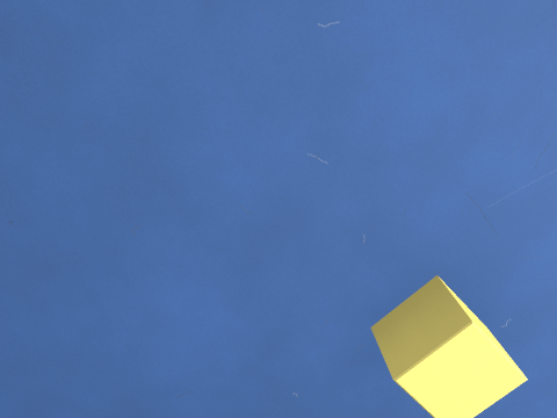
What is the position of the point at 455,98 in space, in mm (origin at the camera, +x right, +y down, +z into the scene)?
(58, -37, 183)

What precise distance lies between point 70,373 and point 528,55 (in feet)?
0.658

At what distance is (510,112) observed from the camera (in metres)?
0.186

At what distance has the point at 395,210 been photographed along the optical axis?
0.195 m

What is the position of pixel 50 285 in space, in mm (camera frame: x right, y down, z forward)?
(-84, 28, 195)

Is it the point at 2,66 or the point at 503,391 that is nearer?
the point at 2,66

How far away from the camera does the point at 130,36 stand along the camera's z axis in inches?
6.57

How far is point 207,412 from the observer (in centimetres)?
22.1

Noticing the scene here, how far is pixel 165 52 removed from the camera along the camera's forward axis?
17.0cm

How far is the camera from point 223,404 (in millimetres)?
220

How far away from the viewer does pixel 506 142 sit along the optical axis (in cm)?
19.0

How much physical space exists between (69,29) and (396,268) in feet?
0.456

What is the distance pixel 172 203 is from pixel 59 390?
9.3 cm

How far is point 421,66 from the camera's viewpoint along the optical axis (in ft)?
0.585

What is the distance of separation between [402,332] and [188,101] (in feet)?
0.360
